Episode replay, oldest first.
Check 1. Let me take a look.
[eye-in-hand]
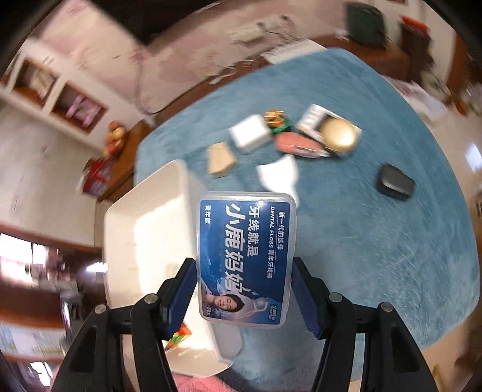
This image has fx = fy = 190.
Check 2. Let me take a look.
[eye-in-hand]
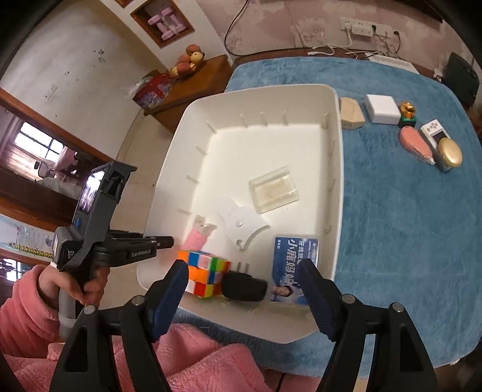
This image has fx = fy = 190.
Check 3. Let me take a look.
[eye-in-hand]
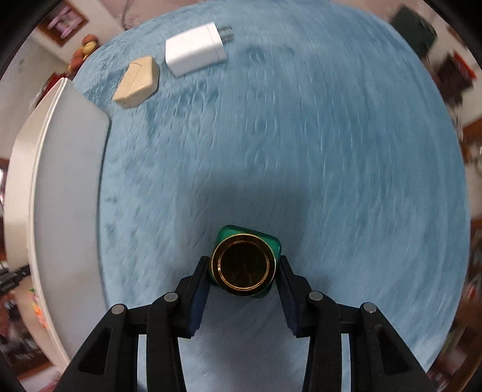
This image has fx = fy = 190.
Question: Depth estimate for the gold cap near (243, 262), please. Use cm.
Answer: 9.7 centimeters.

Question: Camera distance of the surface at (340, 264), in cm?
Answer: 12.1 centimeters.

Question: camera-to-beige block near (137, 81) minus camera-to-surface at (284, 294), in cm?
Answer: 4.6 centimeters.

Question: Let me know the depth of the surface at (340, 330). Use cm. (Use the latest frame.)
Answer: 5.2 centimeters.

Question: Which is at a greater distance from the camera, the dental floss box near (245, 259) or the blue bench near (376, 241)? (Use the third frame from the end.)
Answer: The blue bench.

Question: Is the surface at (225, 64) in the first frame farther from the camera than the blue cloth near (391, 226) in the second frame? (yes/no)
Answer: Yes.

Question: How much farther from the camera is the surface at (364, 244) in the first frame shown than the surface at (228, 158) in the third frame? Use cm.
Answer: 7.4 centimeters.

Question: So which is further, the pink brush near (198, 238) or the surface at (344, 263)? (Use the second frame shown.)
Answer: The pink brush near (198, 238).

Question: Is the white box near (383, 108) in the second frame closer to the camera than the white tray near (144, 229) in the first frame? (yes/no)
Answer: Yes.

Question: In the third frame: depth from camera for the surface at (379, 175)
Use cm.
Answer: 11.9 centimeters.

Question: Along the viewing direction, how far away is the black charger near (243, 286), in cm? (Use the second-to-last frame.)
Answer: 23.1 centimeters.

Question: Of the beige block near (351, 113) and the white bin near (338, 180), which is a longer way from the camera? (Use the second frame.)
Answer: The beige block.

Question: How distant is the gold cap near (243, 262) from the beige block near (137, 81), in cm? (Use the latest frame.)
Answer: 19.7 centimeters.

